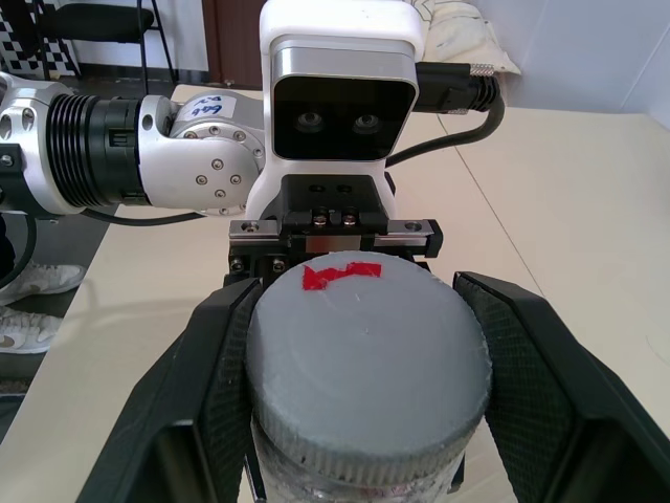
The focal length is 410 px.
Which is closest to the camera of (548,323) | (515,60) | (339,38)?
(548,323)

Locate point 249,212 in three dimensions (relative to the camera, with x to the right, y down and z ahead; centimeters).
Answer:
(-3.4, -1.5, 17.3)

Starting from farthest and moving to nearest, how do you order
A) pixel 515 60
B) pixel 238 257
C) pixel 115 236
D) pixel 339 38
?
1. pixel 515 60
2. pixel 115 236
3. pixel 238 257
4. pixel 339 38

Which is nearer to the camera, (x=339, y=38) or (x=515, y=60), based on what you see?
(x=339, y=38)

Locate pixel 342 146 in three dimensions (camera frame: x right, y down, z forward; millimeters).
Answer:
(4, -34, 140)

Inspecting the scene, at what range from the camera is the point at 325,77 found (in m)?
0.10

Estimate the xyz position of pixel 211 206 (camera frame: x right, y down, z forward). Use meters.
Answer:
(-0.063, -0.021, 0.219)

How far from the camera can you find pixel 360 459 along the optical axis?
0.213 feet

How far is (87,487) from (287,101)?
0.10 m

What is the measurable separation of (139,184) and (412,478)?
0.19m

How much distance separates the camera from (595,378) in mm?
61

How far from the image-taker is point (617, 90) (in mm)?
792

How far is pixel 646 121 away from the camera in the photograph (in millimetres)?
705

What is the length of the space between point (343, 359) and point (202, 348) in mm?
25

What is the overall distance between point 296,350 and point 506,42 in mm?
1312

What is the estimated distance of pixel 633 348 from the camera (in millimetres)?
343

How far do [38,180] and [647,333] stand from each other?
1.504 feet

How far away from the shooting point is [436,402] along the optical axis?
0.233 feet

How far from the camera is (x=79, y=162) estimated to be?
0.638 ft

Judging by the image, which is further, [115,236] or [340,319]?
[115,236]

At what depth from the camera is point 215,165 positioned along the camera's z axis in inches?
7.95

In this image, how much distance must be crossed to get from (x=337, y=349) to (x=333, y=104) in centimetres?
7.1

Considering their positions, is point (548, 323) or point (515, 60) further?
point (515, 60)
